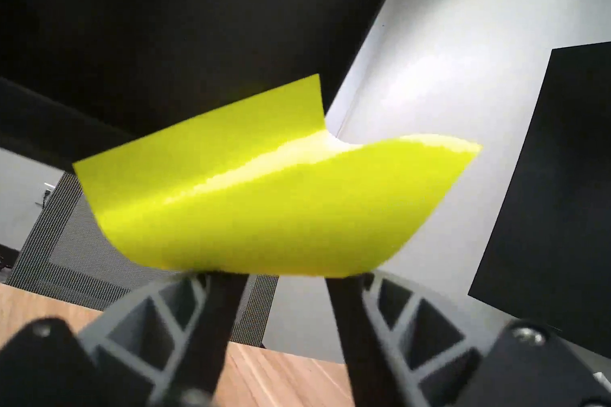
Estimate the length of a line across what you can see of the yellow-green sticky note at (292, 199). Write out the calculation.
Actual size ≈ 5.4 cm
Endpoints: (255, 94), (319, 276)
Size in the image = √((319 − 255)² + (276 − 94)²) = 193 px
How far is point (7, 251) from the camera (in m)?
2.001
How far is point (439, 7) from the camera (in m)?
2.345
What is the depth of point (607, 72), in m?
1.139
